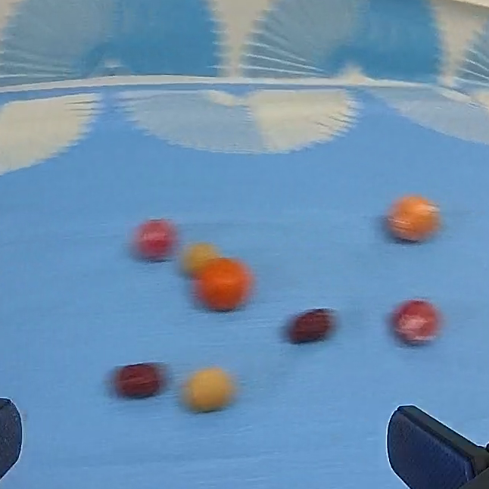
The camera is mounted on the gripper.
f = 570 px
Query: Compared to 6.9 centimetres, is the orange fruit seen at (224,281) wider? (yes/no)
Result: No.
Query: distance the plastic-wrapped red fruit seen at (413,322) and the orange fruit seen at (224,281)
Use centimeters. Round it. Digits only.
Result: 13
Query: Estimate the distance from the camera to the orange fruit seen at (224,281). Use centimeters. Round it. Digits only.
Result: 38
